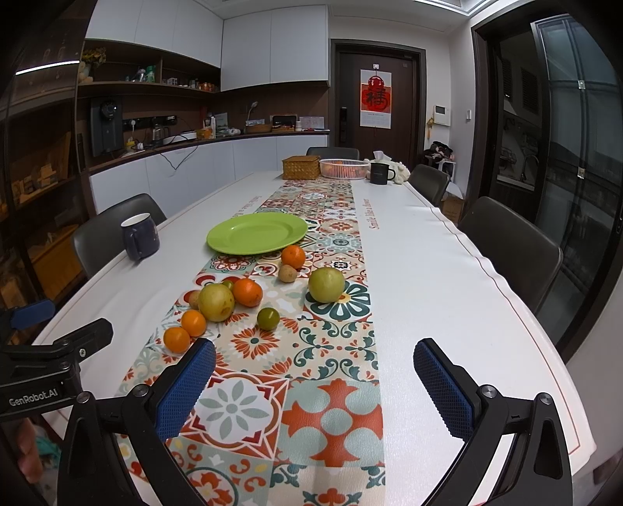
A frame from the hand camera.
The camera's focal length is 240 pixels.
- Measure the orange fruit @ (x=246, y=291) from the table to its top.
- 3.8 centimetres
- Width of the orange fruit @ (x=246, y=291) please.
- 4.1 centimetres
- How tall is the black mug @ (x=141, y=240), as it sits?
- 8.5 centimetres
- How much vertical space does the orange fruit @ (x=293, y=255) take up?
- 3.6 centimetres
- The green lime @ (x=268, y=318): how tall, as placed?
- 2.5 centimetres
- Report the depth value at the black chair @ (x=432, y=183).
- 87.5 centimetres
